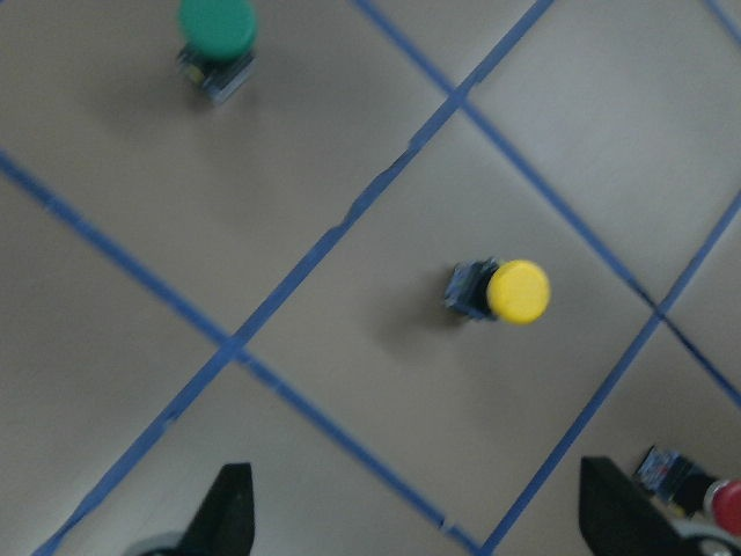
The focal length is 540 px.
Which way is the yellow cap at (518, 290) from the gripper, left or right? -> right
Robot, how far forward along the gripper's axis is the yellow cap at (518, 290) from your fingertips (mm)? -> 148 mm
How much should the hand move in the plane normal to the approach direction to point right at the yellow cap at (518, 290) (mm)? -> right by 70 mm / up by 38 mm
